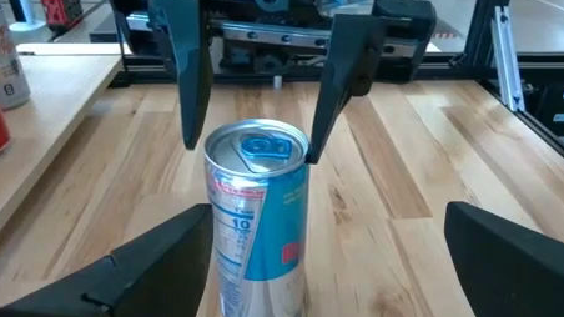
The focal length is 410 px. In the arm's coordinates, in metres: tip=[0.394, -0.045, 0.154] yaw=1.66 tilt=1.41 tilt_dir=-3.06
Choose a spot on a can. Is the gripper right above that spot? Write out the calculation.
Can: at (256, 230)
Where the gripper would land: below the image
Gap right in the image: about -0.028 m
Gap up in the image: about 0.064 m
Image right, in the arm's axes = (cos(yaw), sin(yaw)) = (cos(1.66), sin(1.66)) = (-0.089, 0.996)
Image up, in the arm's axes = (-sin(yaw), cos(yaw)) = (-0.996, -0.089)
Move = gap right * image right + gap up * image up = -0.028 * (-0.089, 0.996) + 0.064 * (-0.996, -0.089) = (-0.061, -0.034) m
Target = tip + move = (0.394, -0.045) + (-0.061, -0.034) = (0.333, -0.079) m
Length of the move = sqrt((-0.061)^2 + (-0.034)^2) = 0.070 m
Lined up (within 0.02 m)? 0.070 >= 0.02, so no
